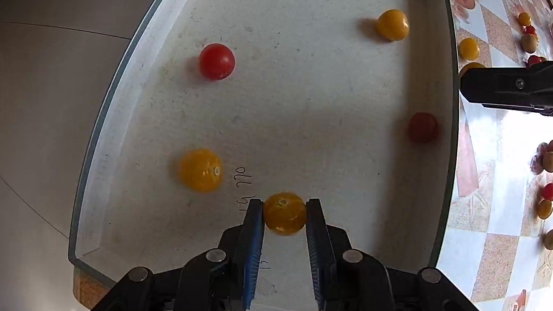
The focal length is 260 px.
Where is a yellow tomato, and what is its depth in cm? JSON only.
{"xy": [284, 213], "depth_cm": 11.1}
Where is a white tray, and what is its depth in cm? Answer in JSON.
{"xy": [91, 158], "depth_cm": 11.4}
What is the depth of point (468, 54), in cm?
18.2
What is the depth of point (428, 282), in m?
0.060
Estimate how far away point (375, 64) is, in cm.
17.5
